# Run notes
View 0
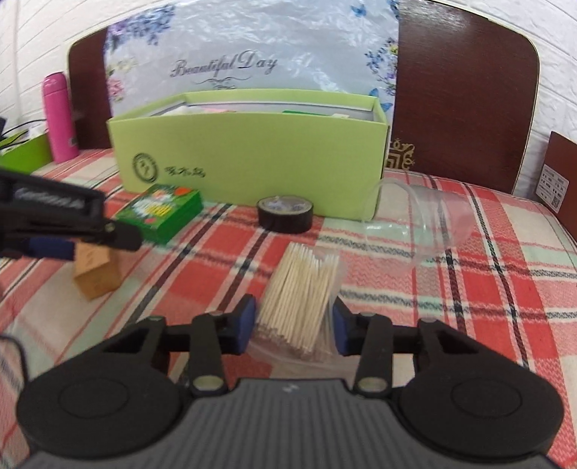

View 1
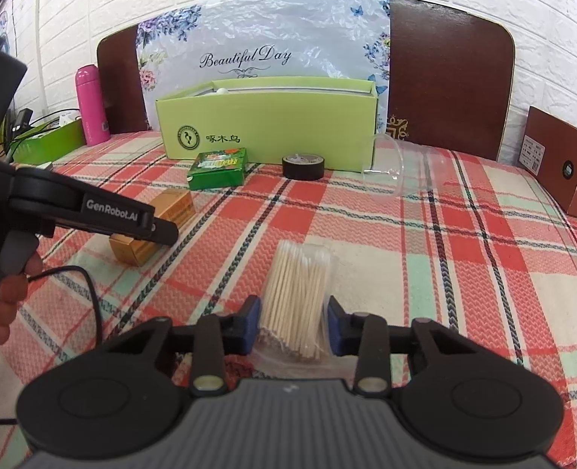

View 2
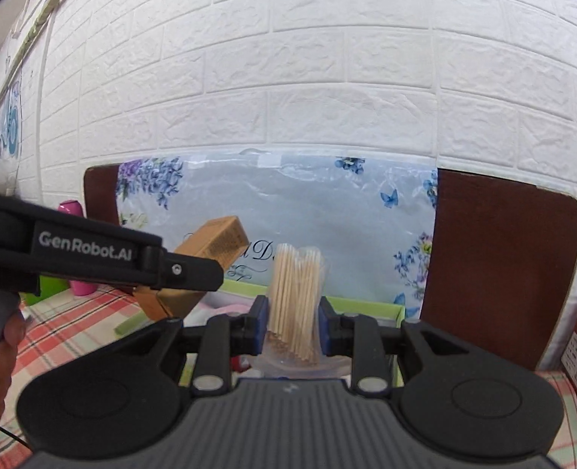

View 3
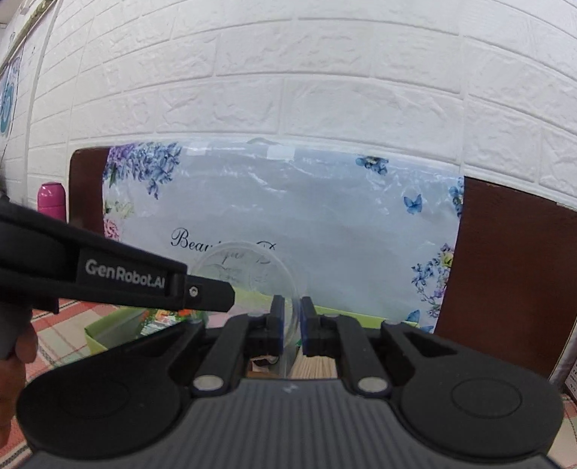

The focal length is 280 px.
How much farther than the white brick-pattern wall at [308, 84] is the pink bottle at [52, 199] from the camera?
0.095 m
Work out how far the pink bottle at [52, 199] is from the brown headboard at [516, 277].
0.691 m
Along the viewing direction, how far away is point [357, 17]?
0.242 m
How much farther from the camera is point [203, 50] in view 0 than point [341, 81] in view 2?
0.047 m
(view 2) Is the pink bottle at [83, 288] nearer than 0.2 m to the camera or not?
Nope
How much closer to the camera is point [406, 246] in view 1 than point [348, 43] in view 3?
0.042 m
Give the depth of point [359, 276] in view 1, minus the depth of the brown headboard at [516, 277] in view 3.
-0.030 m
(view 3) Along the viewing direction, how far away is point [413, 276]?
0.256 m
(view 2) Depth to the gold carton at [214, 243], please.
0.171 m
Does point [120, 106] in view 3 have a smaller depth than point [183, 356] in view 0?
Nope
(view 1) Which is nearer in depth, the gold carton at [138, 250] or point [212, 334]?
Point [212, 334]
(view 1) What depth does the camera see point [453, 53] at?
0.304 m
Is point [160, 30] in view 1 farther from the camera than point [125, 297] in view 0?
Yep
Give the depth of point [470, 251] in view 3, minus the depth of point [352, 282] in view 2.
-0.079 m
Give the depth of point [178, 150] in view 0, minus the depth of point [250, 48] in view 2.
-0.067 m
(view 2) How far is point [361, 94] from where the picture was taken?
0.278 m
